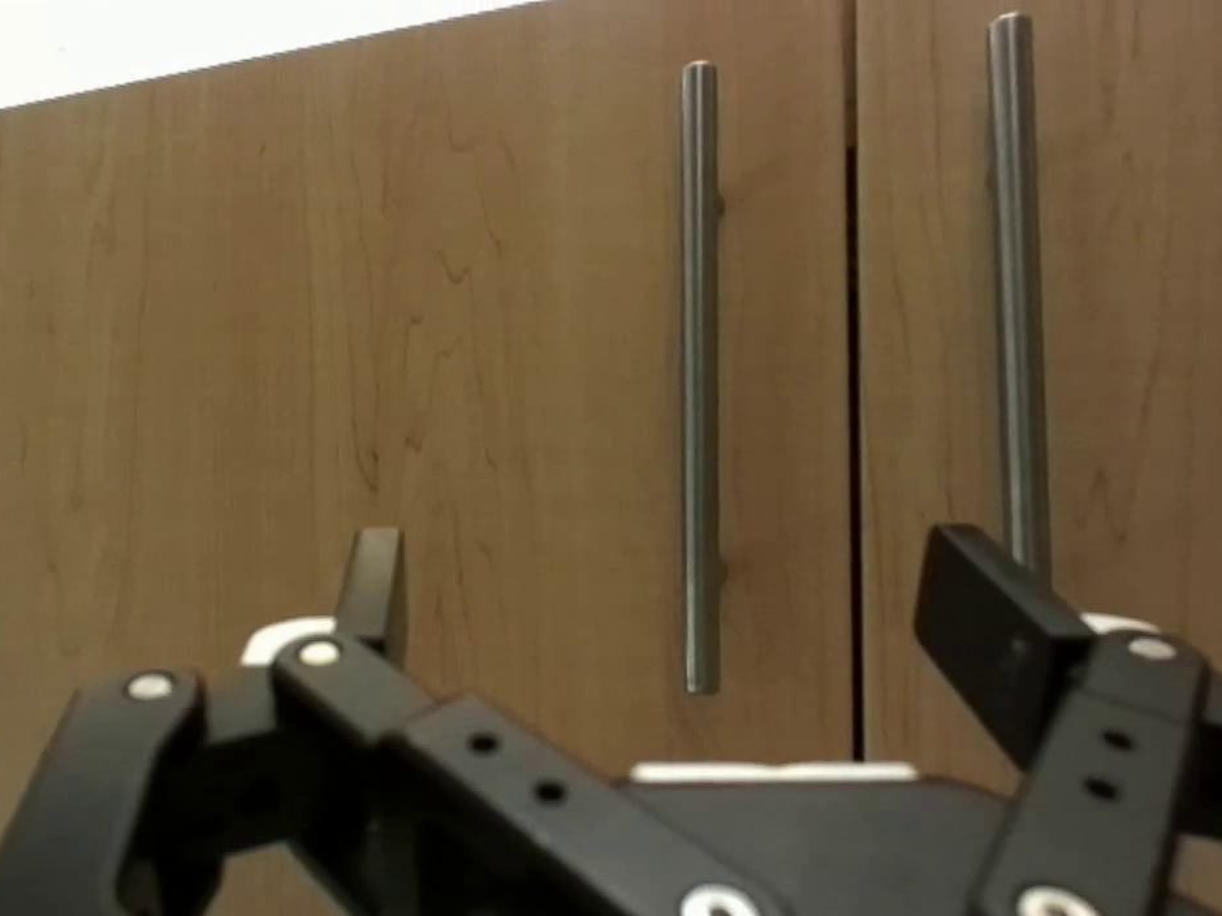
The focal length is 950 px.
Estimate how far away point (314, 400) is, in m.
0.385
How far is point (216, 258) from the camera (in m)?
0.409
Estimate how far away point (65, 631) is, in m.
0.429
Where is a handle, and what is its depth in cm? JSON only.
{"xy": [702, 379], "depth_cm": 31.2}
